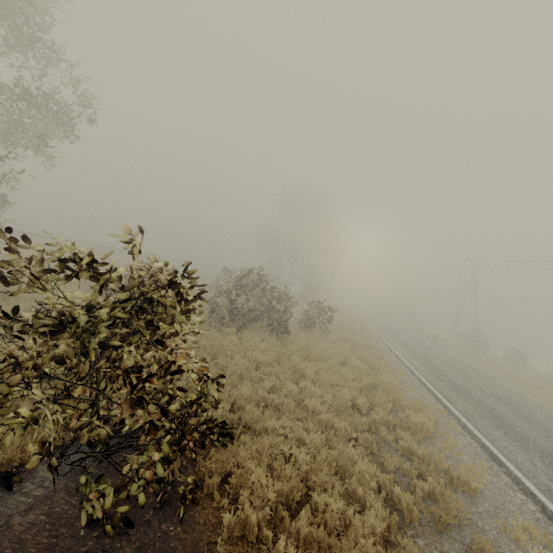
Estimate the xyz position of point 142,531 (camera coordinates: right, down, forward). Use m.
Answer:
(-1.82, 3.47, 3.75)

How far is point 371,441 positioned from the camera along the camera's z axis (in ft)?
22.6

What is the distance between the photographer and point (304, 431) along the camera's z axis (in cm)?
677

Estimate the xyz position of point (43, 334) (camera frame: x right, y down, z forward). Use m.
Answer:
(-2.55, 0.64, 3.03)

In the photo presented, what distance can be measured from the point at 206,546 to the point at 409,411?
22.0 feet

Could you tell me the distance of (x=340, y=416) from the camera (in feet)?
24.8

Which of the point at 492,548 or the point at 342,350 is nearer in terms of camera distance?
the point at 492,548

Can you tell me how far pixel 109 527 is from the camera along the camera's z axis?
284 centimetres

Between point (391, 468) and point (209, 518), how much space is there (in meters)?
4.19

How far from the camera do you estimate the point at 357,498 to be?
5.07 m

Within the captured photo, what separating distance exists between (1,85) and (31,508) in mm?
15623

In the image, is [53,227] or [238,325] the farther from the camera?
[53,227]

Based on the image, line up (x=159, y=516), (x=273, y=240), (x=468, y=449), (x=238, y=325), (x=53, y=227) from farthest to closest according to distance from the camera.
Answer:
(x=53, y=227)
(x=273, y=240)
(x=238, y=325)
(x=468, y=449)
(x=159, y=516)

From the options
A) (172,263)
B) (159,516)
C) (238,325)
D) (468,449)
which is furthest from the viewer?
(172,263)

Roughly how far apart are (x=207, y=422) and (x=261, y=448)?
1952 millimetres

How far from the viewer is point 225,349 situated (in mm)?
11352

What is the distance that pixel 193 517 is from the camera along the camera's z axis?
4137 millimetres

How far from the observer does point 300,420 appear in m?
7.00

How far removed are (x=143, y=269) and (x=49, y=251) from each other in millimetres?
1065

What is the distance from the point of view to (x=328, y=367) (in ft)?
39.9
